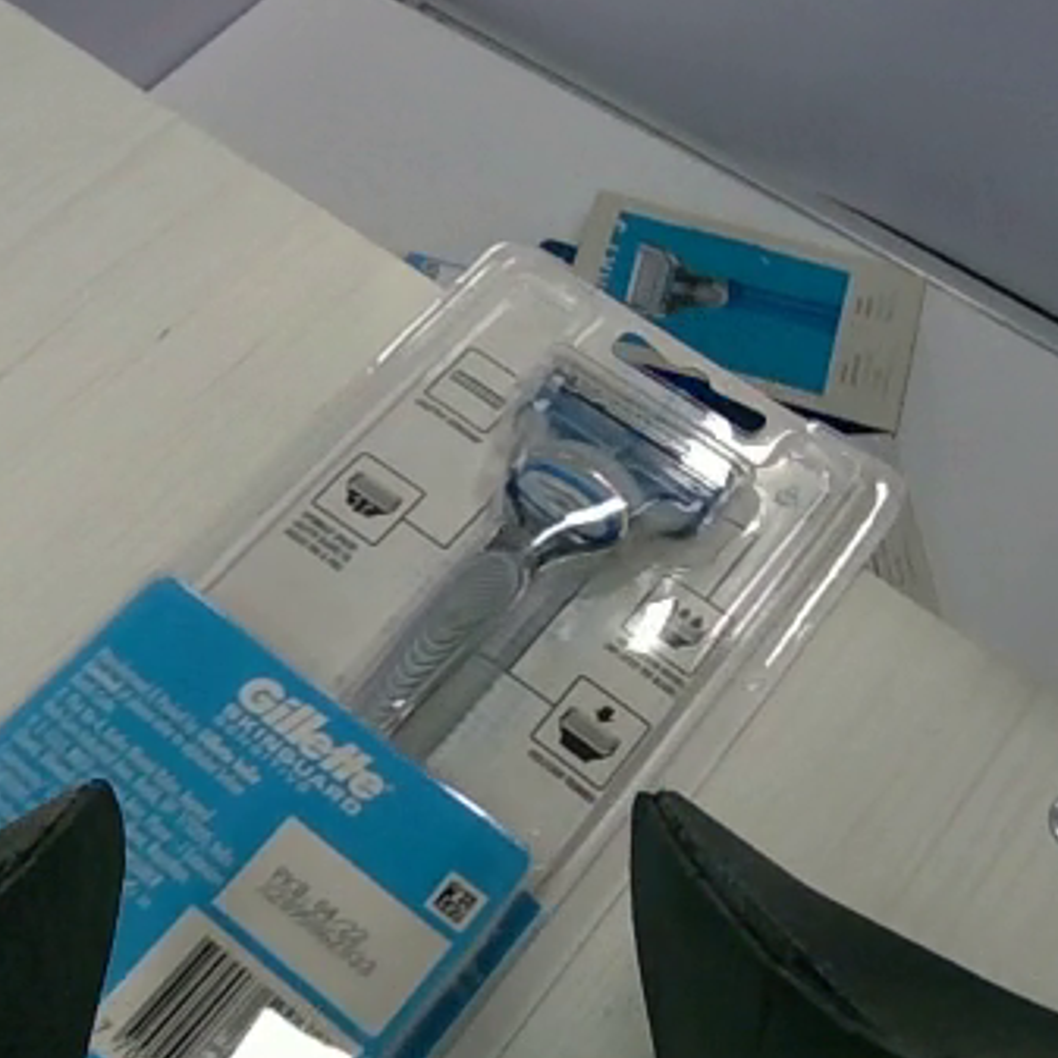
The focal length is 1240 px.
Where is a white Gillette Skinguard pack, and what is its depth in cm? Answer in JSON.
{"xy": [375, 723], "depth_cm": 21.2}
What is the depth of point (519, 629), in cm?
23.0
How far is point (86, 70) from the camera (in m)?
0.29
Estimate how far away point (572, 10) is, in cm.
80.3
